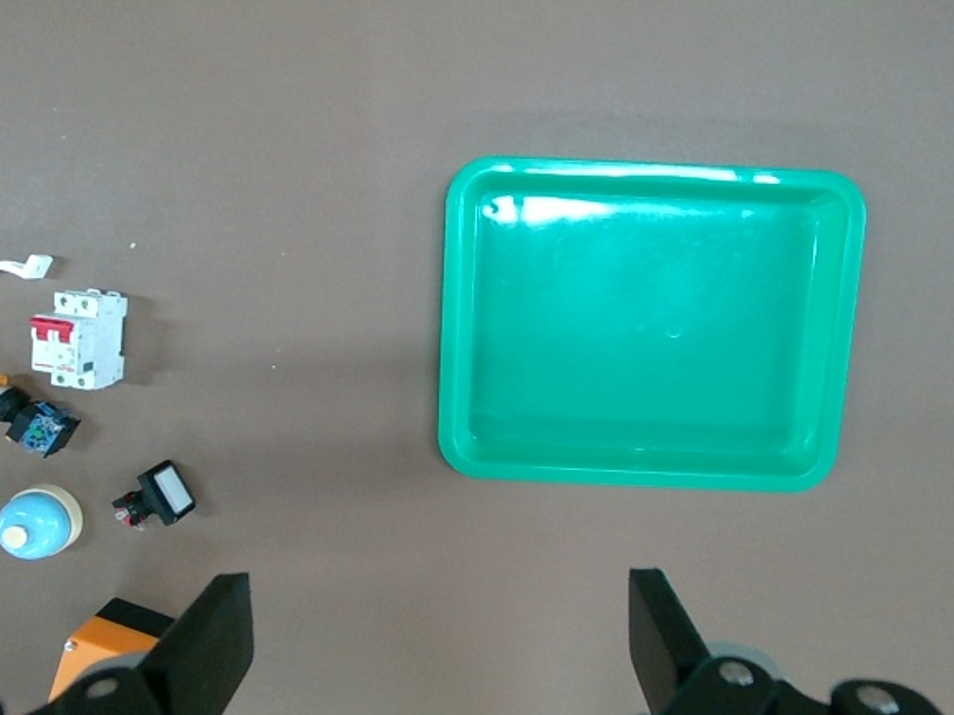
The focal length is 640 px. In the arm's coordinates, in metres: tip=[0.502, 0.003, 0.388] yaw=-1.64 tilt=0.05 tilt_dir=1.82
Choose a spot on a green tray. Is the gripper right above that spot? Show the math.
Green tray: pixel (650, 316)
Where the gripper would land: (486, 358)
Offset right in the picture ≈ 0.139 m
Offset up in the picture ≈ 0.035 m
Picture right, in the arm's axes = (cos(yaw), sin(yaw)) = (cos(-1.64), sin(-1.64)) = (-0.069, -0.998)
Picture up, in the arm's axes = (-sin(yaw), cos(yaw)) = (0.998, -0.069)
Move = offset right · picture right + offset up · picture up = 0.139 · (-0.069, -0.998) + 0.035 · (0.998, -0.069) = (0.025, -0.141) m
Target = tip + move = (0.502, 0.003) + (0.025, -0.141) = (0.527, -0.138) m
Distance to move = √(0.025² + (-0.141)²) = 0.143 m
Lined up (within 0.02 m)? 0.143 ≥ 0.02, so no
